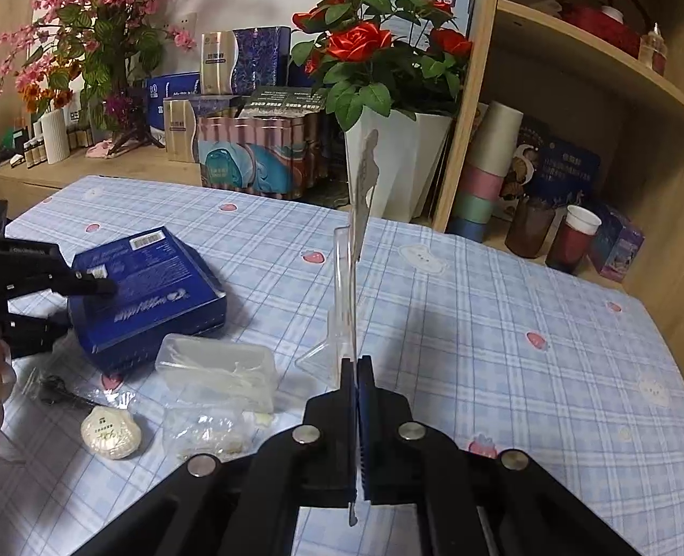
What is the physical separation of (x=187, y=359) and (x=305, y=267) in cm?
19.7

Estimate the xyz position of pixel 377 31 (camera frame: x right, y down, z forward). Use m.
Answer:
(0.039, -0.293, 0.311)

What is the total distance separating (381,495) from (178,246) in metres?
0.306

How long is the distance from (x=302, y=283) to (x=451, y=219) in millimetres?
281

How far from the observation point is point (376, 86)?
1.139 feet

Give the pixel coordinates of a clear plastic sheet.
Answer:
(352, 287)

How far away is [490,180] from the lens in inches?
17.57

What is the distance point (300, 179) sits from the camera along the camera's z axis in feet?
1.776

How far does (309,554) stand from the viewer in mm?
141

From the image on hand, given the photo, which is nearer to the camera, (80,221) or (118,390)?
(118,390)

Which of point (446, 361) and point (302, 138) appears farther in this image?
point (302, 138)

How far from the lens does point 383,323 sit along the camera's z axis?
0.309 m

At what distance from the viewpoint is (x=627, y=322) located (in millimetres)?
351

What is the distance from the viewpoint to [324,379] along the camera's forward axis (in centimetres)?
25.1

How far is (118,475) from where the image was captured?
15.5 centimetres

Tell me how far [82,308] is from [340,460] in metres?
0.260

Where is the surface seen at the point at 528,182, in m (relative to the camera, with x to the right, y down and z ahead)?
(0.372, -0.195, 0.570)

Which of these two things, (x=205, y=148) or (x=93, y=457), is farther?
(x=205, y=148)
